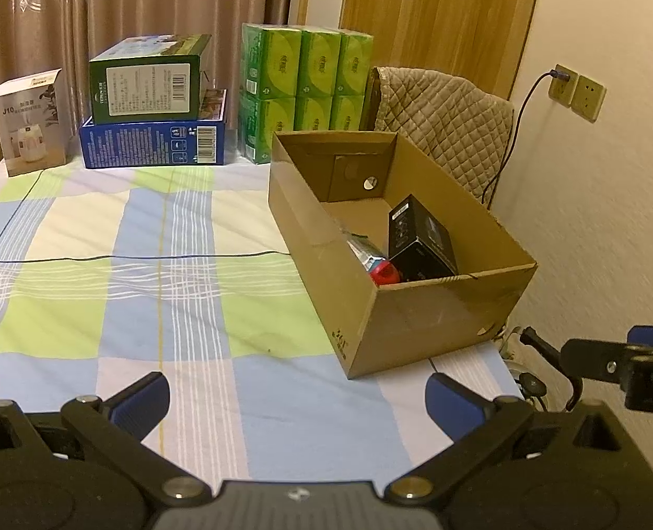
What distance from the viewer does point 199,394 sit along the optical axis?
351 millimetres

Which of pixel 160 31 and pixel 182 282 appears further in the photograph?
pixel 160 31

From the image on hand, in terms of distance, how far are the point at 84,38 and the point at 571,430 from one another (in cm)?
180.2

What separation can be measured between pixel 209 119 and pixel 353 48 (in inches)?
12.17

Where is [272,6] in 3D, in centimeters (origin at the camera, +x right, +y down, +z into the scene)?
(-19.6, -105.1, 131.6)

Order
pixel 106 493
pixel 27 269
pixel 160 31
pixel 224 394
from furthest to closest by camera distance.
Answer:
pixel 160 31, pixel 27 269, pixel 224 394, pixel 106 493

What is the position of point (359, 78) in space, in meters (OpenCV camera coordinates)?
(0.071, -0.380, 0.729)

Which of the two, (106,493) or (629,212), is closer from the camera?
(106,493)

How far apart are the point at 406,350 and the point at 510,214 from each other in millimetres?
763

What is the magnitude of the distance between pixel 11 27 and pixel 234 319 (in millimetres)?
1764

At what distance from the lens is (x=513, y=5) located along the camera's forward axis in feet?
2.45

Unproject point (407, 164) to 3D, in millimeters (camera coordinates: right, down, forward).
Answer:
(130, -161, 601)

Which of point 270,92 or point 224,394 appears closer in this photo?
point 224,394

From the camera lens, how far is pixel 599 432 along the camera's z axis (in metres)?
0.07

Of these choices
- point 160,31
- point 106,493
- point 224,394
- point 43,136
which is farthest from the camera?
point 160,31

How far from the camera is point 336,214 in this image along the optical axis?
62.7 cm

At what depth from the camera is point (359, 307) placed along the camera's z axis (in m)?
0.35

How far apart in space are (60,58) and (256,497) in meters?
1.87

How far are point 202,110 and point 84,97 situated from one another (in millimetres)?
1136

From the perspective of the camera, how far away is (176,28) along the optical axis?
1.34m

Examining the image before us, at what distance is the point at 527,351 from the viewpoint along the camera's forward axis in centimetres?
89.5

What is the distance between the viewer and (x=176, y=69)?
0.57 m

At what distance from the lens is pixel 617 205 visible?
63.7cm
